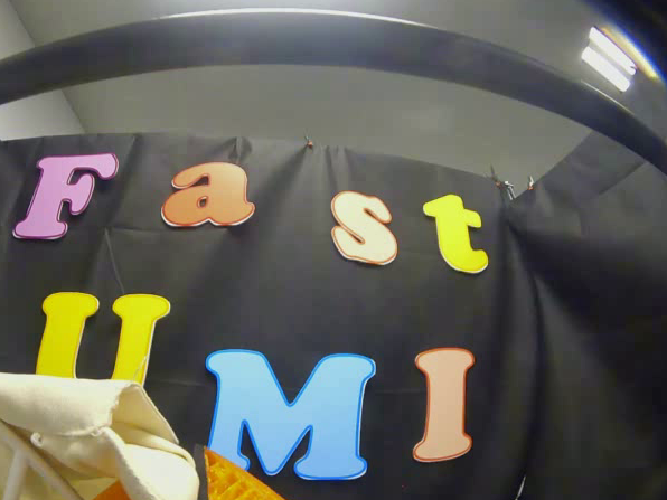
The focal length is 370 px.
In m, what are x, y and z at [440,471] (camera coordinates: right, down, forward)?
(0.315, 0.543, 0.674)

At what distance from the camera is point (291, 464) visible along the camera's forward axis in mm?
607

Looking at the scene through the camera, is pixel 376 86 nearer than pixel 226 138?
No

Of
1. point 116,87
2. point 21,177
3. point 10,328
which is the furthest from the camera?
point 116,87

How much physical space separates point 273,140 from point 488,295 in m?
0.81

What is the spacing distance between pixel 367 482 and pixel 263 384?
1.152 feet

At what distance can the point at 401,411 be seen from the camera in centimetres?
72.3

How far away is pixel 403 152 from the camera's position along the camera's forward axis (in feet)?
8.31

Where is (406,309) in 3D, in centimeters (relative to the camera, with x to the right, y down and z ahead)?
(18.6, 15.4, 86.2)

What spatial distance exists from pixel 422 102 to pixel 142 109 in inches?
78.44

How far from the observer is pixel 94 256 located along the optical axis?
71.8 centimetres

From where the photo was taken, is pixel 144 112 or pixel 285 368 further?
pixel 144 112

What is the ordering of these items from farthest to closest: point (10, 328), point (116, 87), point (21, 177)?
1. point (116, 87)
2. point (21, 177)
3. point (10, 328)

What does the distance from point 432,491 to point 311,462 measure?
333mm

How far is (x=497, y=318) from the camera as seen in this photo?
0.91m

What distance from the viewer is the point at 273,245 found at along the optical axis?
2.780 ft

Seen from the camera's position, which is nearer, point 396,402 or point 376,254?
point 396,402

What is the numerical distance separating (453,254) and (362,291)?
335 mm

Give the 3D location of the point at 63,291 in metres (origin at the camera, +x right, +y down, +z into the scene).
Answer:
(-0.618, 0.098, 0.653)

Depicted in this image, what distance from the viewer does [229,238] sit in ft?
2.72

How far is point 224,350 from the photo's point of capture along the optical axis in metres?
0.68

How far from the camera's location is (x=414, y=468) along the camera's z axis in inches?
26.20

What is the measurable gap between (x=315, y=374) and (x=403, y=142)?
7.036 ft
